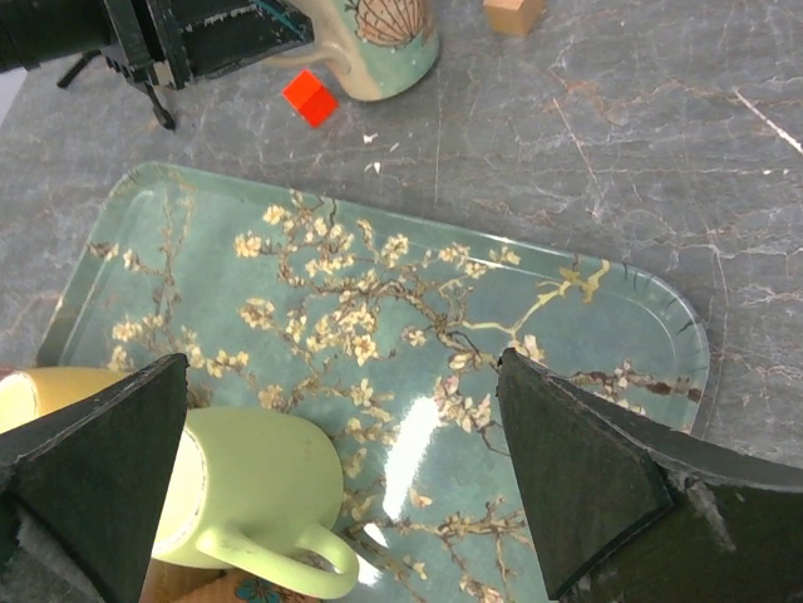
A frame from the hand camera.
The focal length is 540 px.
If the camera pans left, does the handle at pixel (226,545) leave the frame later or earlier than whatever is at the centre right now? Later
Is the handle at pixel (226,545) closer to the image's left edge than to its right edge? Yes
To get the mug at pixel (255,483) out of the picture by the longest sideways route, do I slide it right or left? Right
